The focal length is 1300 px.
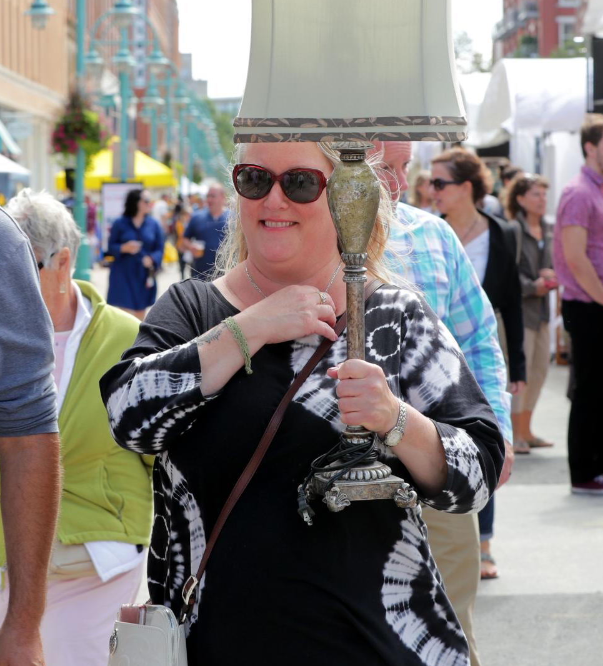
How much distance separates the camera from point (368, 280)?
254cm

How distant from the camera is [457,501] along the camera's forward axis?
237 cm

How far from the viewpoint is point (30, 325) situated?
7.90ft

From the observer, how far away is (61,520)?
3465mm

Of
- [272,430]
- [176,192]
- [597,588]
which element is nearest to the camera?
[272,430]

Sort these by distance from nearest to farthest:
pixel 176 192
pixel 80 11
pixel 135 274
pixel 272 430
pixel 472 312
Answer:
pixel 272 430 → pixel 472 312 → pixel 135 274 → pixel 80 11 → pixel 176 192

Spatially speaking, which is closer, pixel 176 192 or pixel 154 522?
pixel 154 522

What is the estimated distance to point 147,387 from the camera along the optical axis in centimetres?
236

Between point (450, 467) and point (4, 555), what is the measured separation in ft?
5.09

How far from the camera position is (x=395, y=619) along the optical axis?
93.6 inches

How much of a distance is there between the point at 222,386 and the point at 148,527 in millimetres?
1335

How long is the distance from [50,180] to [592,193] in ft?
173

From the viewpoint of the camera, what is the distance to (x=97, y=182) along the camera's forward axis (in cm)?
3256

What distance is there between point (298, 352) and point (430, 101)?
53 cm

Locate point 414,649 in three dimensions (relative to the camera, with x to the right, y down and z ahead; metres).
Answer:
(0.21, 0.58, 2.40)

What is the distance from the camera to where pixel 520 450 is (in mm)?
9936

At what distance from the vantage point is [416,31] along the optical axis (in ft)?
7.11

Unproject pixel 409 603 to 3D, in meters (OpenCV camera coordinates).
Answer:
(0.20, 0.50, 2.40)

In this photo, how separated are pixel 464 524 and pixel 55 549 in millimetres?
1140

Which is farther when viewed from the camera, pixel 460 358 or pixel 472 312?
pixel 472 312

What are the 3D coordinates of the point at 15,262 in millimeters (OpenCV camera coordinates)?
(-520, -129, 2366)

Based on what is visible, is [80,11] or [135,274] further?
[80,11]

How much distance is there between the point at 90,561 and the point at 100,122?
2477 cm
